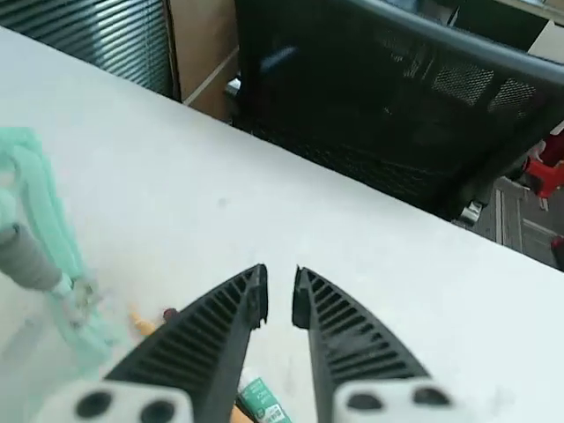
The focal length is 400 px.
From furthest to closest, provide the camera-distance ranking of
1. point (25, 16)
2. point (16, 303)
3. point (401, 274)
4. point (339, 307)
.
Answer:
point (25, 16) > point (401, 274) > point (16, 303) > point (339, 307)

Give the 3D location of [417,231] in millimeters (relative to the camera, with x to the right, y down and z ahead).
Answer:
(164, 25, 515)

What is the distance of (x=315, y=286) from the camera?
4.92 inches

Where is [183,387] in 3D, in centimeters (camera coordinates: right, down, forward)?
(-2.2, 3.6, 8.2)

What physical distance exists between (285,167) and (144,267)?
0.230m

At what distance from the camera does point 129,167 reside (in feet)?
1.593

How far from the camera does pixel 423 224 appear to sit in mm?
525

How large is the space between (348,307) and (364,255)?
0.366 m

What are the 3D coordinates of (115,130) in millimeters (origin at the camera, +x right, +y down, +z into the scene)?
(-229, -106, 523)

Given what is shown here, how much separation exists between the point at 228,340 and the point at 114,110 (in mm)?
530

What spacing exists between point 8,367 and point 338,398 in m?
0.333

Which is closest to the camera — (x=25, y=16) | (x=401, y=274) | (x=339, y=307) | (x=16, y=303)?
(x=339, y=307)

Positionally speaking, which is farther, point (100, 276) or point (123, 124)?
point (123, 124)

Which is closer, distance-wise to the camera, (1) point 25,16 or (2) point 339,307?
(2) point 339,307

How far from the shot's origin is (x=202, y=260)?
410mm

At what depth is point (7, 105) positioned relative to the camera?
50.2 centimetres

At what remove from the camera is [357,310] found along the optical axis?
0.108 metres

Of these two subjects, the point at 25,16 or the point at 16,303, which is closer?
the point at 16,303

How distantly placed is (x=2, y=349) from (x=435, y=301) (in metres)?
0.424

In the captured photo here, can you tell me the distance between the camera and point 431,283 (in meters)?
0.477

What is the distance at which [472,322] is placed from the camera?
1.512 feet

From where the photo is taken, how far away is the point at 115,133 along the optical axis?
521mm

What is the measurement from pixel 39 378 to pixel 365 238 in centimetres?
34.9
